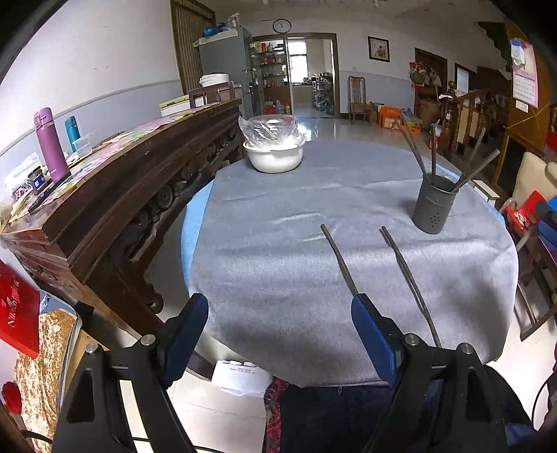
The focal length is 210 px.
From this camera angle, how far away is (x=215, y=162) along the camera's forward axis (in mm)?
688

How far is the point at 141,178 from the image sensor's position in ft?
1.136

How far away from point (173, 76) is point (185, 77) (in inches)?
10.06

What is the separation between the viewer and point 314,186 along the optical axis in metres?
0.511

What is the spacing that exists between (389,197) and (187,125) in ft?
1.791

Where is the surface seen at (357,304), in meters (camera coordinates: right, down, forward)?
(0.042, 0.034, 0.103)

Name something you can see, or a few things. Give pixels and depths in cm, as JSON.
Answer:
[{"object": "dark carved sideboard", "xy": [115, 181], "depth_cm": 27.4}, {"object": "round table", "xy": [272, 251], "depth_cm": 35.4}, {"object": "dark grey perforated holder", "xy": [434, 206], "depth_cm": 31.4}, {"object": "white bowl", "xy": [274, 156], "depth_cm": 54.1}, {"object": "white box", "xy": [241, 377], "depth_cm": 54.0}]

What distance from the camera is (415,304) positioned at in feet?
0.815

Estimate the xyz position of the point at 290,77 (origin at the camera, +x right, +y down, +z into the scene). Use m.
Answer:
(0.277, -3.314, 3.469)

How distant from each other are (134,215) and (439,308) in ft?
1.746

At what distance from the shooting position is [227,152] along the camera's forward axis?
789mm

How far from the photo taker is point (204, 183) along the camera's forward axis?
62.0cm

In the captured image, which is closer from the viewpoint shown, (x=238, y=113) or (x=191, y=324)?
(x=191, y=324)

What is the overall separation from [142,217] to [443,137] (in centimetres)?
361.4

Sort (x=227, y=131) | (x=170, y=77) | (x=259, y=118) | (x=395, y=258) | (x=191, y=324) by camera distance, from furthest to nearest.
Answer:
1. (x=170, y=77)
2. (x=227, y=131)
3. (x=259, y=118)
4. (x=395, y=258)
5. (x=191, y=324)

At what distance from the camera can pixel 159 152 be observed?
389 millimetres

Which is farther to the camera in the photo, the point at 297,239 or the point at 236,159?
the point at 236,159

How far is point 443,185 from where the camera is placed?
13.11 inches
